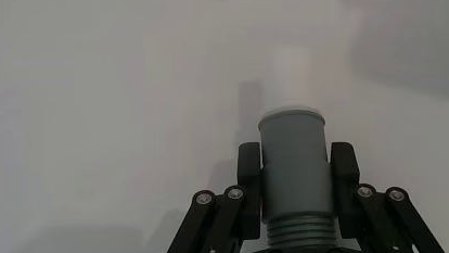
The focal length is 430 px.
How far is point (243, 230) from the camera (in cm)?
14.6
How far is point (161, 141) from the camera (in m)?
0.175
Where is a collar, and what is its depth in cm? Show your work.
Pixel: (293, 155)
Edge pixels: (263, 180), (330, 175)
Size in pixels = √((330 - 263)² + (180 - 175)²) = 67 px
Real size ≈ 2.4 cm
Distance = focal length · real size / size in pixels = 430 · 2.4 / 67 = 15.4 cm
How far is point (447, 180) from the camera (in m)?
0.166
